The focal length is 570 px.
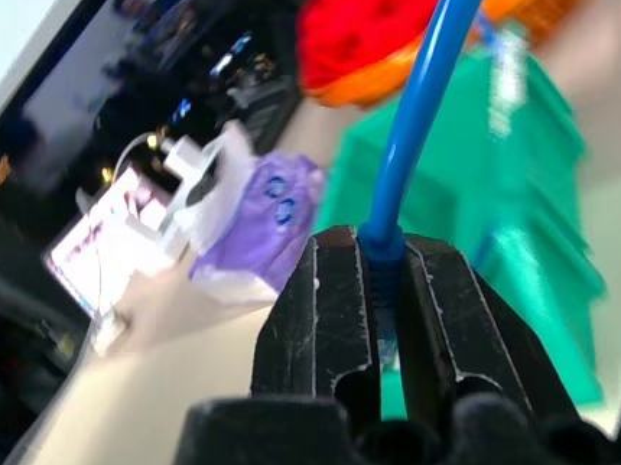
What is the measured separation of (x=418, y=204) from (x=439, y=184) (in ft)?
0.05

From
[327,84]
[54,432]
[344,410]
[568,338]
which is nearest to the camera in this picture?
[344,410]

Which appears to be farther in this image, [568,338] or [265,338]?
[568,338]

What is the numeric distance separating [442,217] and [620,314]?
0.386 ft

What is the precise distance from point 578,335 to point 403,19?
0.809 feet

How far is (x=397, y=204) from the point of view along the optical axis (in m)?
0.09

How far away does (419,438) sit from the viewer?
0.205 feet

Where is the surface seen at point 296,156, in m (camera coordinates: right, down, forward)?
(-0.011, -0.062, 0.473)

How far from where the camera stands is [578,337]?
20.0 cm

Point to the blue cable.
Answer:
(435,80)

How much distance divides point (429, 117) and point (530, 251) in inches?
4.94

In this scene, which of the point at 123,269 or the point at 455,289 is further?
the point at 123,269

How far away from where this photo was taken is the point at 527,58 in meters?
0.26

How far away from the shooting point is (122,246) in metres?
0.67

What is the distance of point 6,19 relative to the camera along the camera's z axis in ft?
2.92

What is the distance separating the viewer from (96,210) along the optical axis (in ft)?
3.06

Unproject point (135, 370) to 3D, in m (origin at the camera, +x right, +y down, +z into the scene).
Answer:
(-0.175, 0.138, 0.578)

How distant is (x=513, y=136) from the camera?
225mm
